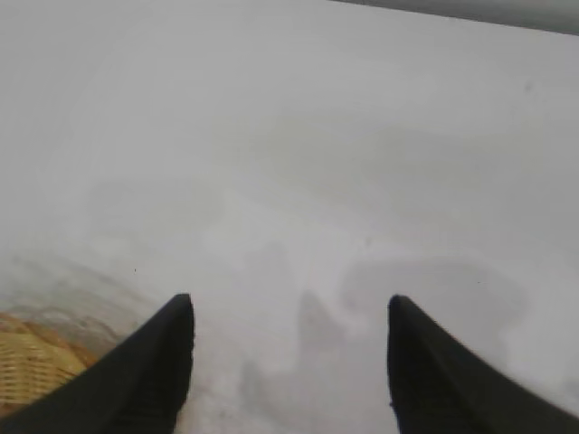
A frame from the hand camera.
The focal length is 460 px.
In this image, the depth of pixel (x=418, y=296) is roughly 0.268 m.
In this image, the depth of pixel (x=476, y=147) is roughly 0.286 m.
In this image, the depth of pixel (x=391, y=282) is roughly 0.272 m.
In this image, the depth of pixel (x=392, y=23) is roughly 0.328 m.
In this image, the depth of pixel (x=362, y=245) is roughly 0.282 m.
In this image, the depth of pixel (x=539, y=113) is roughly 0.283 m.
